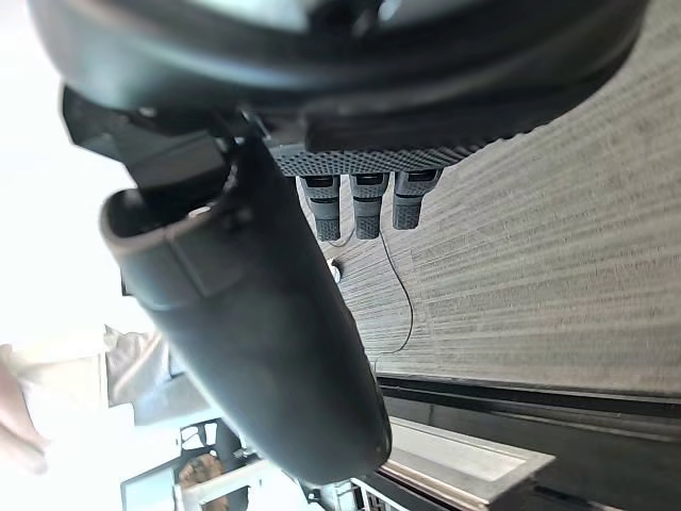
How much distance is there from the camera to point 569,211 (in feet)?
1.710

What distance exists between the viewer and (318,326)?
65mm

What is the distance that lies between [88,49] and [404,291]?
84.1cm

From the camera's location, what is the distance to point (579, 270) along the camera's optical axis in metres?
0.523

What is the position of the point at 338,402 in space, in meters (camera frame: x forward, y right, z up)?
(0.072, -0.002, -0.031)

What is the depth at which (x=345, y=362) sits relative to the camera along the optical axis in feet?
0.232

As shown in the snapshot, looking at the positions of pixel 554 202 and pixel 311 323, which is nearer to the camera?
pixel 311 323

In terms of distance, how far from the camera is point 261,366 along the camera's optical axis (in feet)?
0.206

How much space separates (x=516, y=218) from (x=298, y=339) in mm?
626

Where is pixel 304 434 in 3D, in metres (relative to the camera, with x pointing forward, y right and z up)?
(0.072, -0.009, -0.038)

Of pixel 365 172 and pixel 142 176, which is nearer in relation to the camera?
pixel 142 176

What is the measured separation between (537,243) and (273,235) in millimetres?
619

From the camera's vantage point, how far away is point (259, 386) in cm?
6.5

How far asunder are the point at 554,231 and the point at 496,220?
105 mm

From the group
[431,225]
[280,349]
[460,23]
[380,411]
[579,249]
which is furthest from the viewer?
[431,225]

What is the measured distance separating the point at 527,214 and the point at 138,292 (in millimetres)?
639

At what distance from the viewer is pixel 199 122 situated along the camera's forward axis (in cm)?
5.1

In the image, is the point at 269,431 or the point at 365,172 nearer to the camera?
the point at 269,431

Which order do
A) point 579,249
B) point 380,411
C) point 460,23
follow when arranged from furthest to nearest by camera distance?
point 579,249 → point 380,411 → point 460,23

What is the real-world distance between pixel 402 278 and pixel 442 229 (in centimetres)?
18.3

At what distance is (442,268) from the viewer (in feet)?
2.453

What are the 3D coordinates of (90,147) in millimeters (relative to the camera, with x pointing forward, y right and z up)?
(50, -40, 18)

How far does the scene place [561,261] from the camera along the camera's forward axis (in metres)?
0.542
